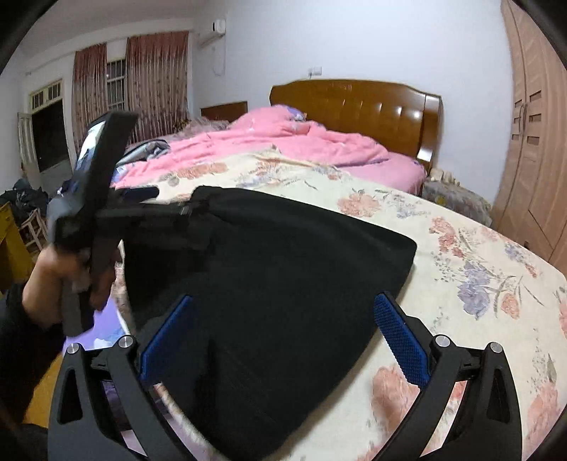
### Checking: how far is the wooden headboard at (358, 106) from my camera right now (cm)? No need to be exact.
154cm

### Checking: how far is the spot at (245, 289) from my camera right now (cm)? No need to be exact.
18cm

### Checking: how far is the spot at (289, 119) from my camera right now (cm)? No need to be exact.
169cm

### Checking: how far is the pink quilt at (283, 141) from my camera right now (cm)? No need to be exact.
119cm

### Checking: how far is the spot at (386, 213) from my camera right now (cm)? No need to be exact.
40cm

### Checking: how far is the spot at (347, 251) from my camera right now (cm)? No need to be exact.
22cm

